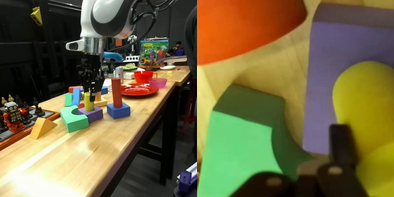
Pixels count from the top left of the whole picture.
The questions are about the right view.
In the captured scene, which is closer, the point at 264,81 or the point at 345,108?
the point at 345,108

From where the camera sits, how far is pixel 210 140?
0.23m

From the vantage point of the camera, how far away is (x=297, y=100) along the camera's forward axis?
256mm

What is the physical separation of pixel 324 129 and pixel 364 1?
73mm

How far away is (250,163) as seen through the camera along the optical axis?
0.24 m

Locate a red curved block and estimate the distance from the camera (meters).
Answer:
[233, 11], 0.196 meters

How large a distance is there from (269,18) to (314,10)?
1.45 inches

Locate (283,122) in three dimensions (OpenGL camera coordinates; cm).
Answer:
(-0.7, -1.5, -25.9)

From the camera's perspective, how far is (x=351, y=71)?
0.20 metres

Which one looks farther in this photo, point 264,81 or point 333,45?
point 264,81

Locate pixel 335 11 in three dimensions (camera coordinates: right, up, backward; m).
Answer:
(0.021, 0.046, -0.211)

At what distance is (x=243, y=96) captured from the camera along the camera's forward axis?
245 mm

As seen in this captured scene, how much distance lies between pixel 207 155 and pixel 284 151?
0.05m

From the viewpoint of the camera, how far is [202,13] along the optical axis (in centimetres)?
19.7

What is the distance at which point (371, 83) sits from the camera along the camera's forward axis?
178 millimetres

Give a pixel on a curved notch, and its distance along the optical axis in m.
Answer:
(238,146), 0.232 m

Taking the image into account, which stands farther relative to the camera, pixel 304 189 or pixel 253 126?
pixel 253 126

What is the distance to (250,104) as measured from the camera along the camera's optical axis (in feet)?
0.79

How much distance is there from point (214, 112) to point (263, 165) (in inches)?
1.65
